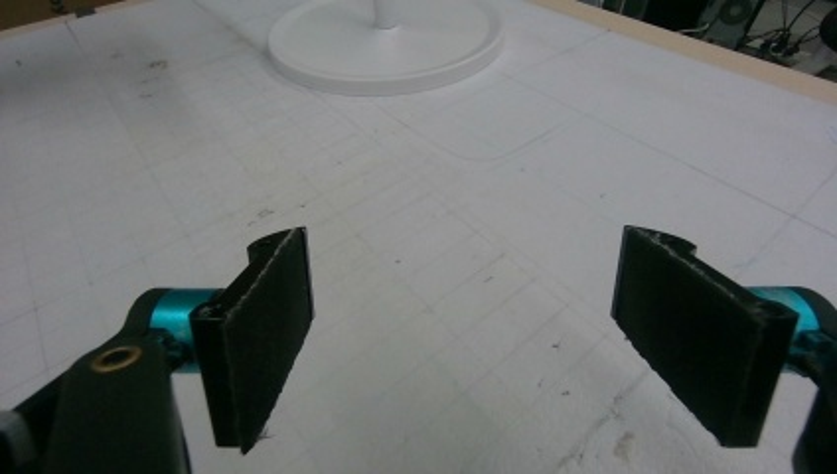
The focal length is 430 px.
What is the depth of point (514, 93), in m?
0.313
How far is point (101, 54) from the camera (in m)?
0.397
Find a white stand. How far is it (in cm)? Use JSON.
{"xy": [391, 46], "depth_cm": 35.3}
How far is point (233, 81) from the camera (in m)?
0.346
